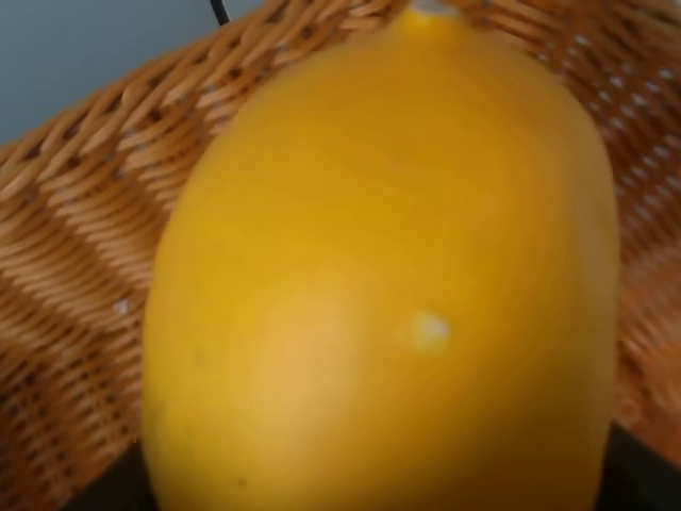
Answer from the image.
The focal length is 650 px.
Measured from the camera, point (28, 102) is 28.2 centimeters away.
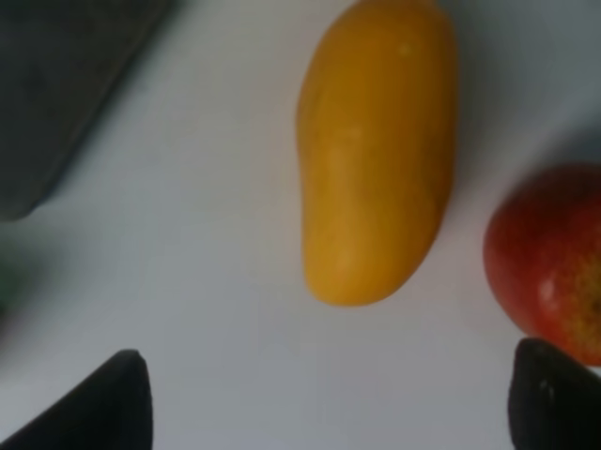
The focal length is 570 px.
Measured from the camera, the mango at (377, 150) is 21.2 centimeters away.
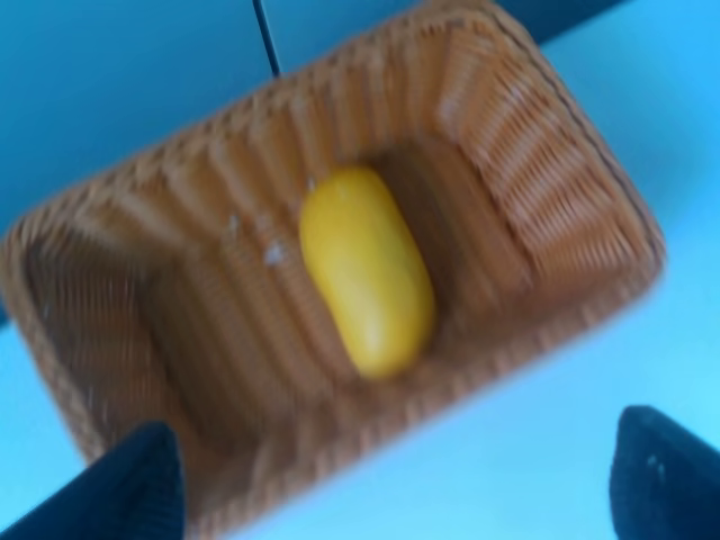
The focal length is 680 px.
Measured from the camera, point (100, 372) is 36.1 centimeters away.
